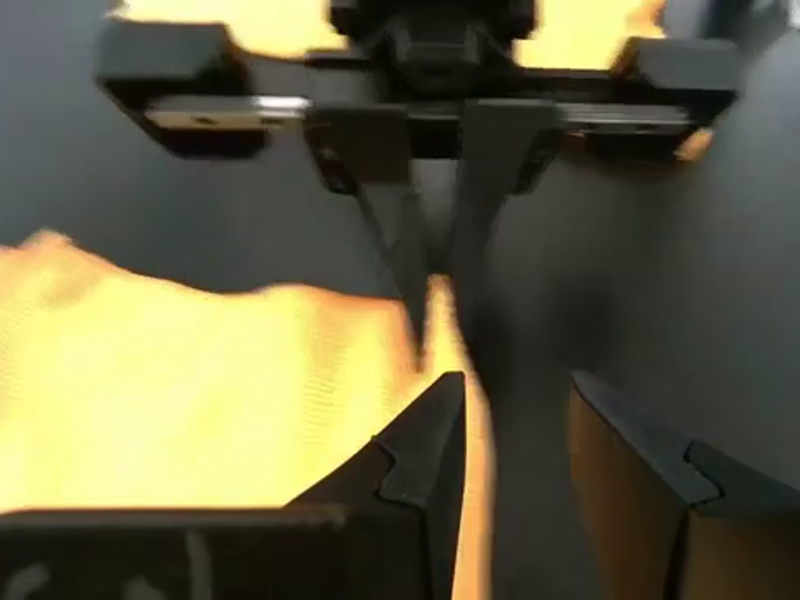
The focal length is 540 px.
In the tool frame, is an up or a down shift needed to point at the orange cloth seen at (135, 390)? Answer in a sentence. In the gripper's frame, pointing straight at the orange cloth seen at (135, 390) requires the gripper to move down.
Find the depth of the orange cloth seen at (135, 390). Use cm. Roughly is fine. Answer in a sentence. The range from the camera to the orange cloth seen at (135, 390) is 18 cm.
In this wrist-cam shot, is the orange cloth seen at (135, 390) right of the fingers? nope
